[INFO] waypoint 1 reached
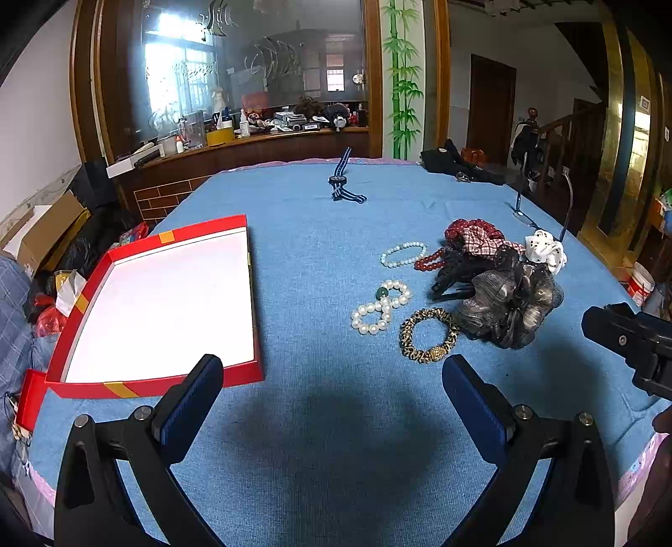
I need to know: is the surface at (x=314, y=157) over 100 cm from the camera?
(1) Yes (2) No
2
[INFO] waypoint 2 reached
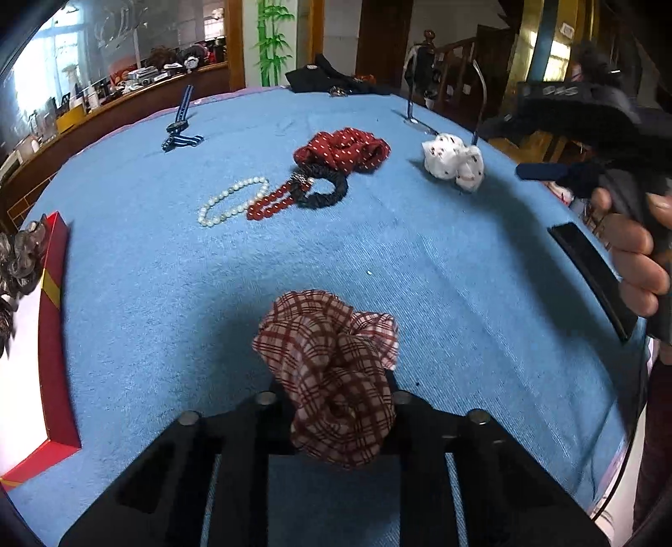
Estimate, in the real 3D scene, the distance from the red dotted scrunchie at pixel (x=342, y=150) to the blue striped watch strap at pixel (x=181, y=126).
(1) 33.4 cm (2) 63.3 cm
1
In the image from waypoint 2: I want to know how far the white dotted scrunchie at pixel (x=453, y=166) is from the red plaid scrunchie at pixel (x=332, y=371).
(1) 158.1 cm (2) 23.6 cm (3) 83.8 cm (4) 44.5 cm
2
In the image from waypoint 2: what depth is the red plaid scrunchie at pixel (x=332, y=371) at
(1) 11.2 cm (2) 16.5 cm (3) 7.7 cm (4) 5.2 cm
3
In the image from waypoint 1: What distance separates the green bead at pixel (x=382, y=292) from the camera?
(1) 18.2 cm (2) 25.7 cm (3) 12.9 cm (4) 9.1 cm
2
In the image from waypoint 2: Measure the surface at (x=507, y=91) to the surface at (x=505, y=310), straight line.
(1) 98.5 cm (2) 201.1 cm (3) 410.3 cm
2
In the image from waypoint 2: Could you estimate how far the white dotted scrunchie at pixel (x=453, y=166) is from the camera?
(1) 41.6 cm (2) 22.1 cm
2
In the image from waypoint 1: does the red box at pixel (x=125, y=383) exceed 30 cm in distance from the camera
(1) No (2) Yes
1
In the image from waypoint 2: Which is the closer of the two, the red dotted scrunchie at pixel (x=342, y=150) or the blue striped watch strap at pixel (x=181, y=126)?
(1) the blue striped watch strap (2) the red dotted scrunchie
2
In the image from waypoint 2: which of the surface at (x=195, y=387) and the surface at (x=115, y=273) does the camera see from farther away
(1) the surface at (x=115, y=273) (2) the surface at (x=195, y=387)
1
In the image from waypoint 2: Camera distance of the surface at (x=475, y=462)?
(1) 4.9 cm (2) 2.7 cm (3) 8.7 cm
1
